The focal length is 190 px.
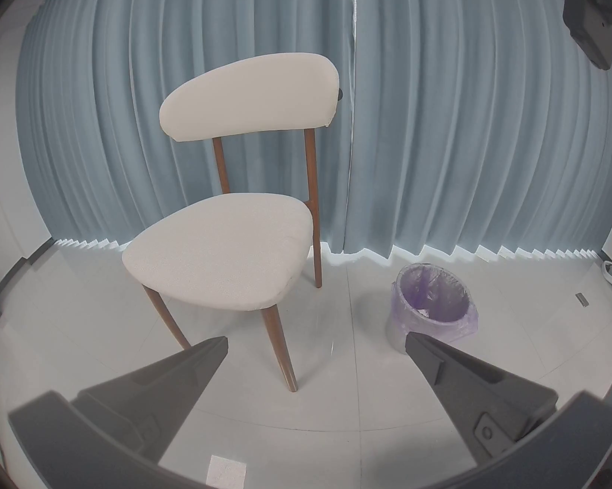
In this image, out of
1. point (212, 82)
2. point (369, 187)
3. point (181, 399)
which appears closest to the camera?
point (181, 399)

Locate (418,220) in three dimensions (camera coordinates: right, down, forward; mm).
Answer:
(543, -116, 839)

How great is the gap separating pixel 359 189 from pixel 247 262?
622 mm

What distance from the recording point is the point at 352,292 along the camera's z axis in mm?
791

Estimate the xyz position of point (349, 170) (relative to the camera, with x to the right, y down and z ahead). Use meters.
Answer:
(0.171, -0.290, 0.718)

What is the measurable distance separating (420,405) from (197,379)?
653 mm

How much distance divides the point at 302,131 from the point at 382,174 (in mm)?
379

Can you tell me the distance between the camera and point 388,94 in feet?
1.902

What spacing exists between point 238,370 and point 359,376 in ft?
1.241

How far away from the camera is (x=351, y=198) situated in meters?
0.784

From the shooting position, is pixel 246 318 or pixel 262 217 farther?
pixel 246 318

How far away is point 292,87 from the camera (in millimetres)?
350

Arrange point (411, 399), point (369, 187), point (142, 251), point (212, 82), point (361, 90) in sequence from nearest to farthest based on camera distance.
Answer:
point (142, 251)
point (212, 82)
point (411, 399)
point (361, 90)
point (369, 187)

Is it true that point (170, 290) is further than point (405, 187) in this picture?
No

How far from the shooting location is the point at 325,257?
98.8 centimetres

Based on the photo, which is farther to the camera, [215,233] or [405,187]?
[405,187]

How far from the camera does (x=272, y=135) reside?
69.3cm

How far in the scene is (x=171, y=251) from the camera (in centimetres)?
31.9

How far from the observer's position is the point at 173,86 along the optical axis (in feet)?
1.858

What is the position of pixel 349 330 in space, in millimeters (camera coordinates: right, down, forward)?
(153, 308, 643)

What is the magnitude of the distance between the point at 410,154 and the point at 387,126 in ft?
0.583

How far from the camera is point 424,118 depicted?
61.7cm

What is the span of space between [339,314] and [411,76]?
0.935 meters
